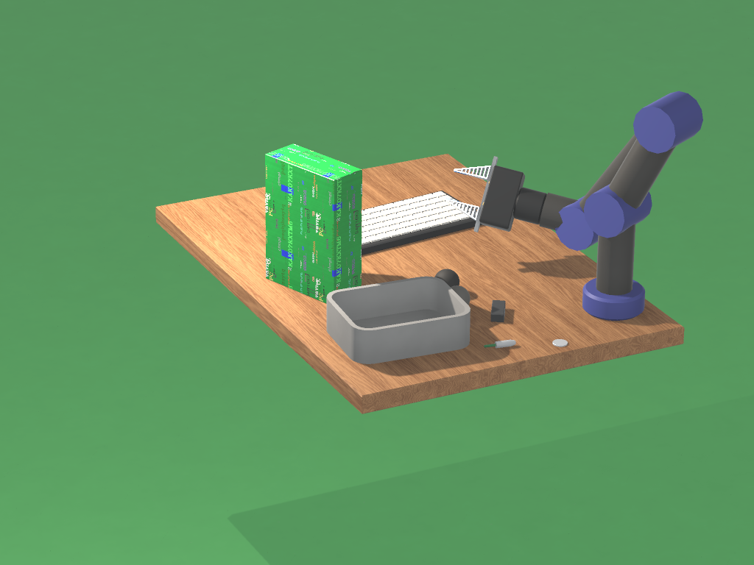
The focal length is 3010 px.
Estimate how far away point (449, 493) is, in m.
5.46
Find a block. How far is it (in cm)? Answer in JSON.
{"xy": [498, 311], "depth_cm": 452.8}
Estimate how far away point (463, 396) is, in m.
5.82
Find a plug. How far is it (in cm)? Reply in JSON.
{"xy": [502, 343], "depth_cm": 444.1}
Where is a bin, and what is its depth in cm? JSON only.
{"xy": [397, 319], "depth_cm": 452.4}
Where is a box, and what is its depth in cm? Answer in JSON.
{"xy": [312, 221], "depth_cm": 454.5}
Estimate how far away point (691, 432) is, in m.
5.69
